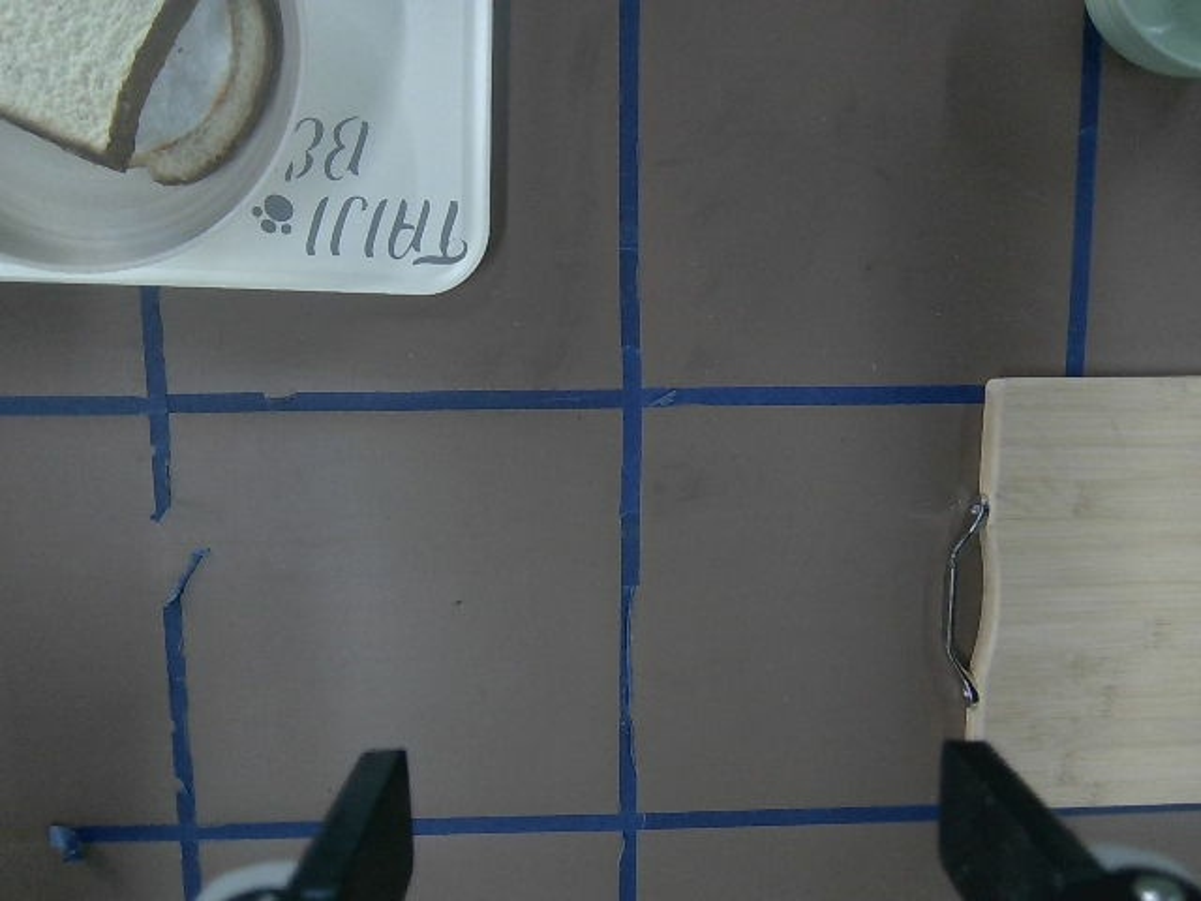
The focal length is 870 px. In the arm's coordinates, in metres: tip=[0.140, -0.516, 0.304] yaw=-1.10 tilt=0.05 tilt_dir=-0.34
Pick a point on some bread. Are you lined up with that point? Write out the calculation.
Bread: at (81, 61)
Spot straight below the gripper: (606, 517)
Offset right in the picture: about -0.194 m
Offset up in the picture: about 0.194 m
Picture right, in the arm's axes = (cos(yaw), sin(yaw)) = (cos(-1.10), sin(-1.10)) = (0.454, -0.891)
Picture up, in the arm's axes = (-sin(yaw), cos(yaw)) = (0.891, 0.454)
Move = offset right * picture right + offset up * picture up = -0.194 * (0.454, -0.891) + 0.194 * (0.891, 0.454) = (0.085, 0.261) m
Target = tip + move = (0.140, -0.516) + (0.085, 0.261) = (0.225, -0.255) m
Distance to move = sqrt(0.085^2 + 0.261^2) = 0.274 m
Lined up (within 0.02 m)? 0.274 >= 0.02, so no
